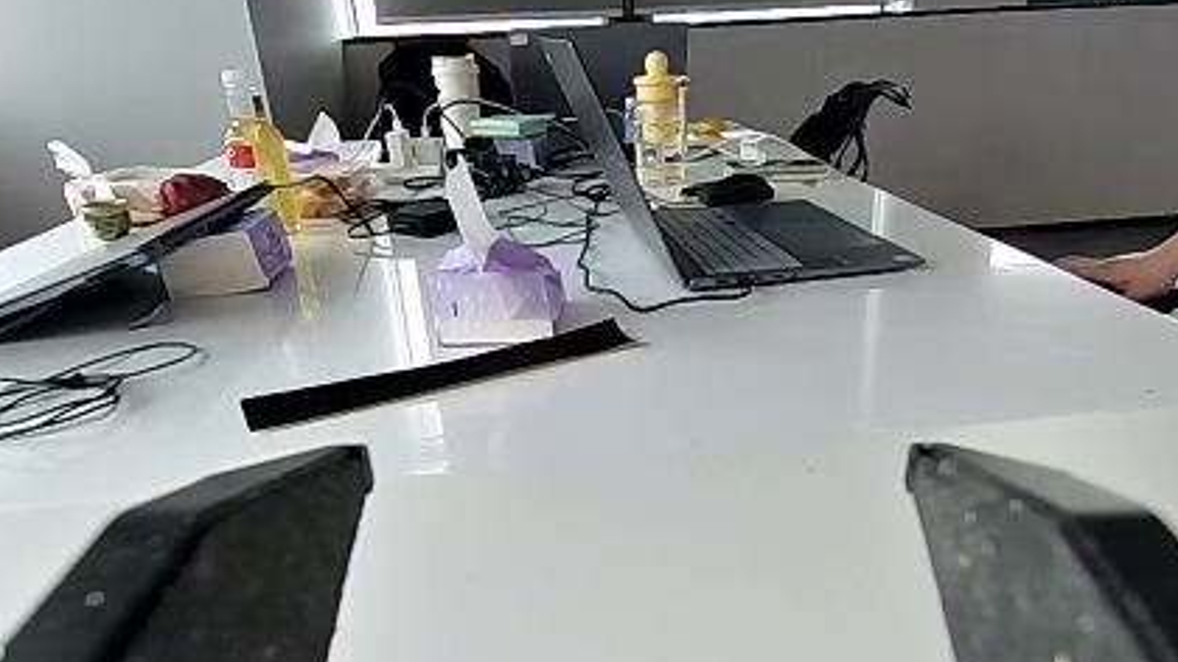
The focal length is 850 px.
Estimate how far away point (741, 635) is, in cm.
34.8
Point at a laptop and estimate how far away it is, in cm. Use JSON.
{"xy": [775, 239], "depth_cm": 91.7}
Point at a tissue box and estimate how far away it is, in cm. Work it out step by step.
Position in the image: (500, 301)
Edges: (430, 295), (561, 288)
Span in pixels = sqrt((561 - 430)^2 + (295 - 288)^2) = 131 px
True span: about 10.3 cm
Distance from the camera = focal length * true span / span in pixels = 850 * 10.3 / 131 = 66.8 cm
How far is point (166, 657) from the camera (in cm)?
6.4
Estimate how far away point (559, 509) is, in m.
0.443
